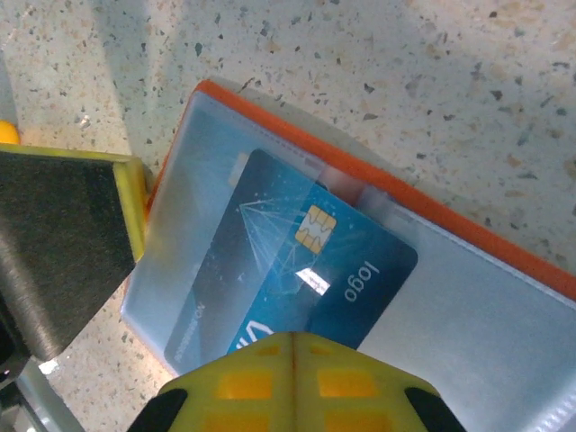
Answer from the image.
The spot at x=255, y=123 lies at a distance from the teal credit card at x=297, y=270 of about 1.8 inches.
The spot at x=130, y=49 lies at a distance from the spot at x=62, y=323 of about 4.1 inches.
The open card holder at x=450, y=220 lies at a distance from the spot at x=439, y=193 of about 0.3 inches.
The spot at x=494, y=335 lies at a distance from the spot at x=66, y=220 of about 4.3 inches.
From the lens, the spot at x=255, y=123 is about 4.2 inches away.
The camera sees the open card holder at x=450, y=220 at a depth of 3.4 inches.
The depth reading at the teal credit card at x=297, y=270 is 3.9 inches.
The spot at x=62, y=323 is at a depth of 3.8 inches.
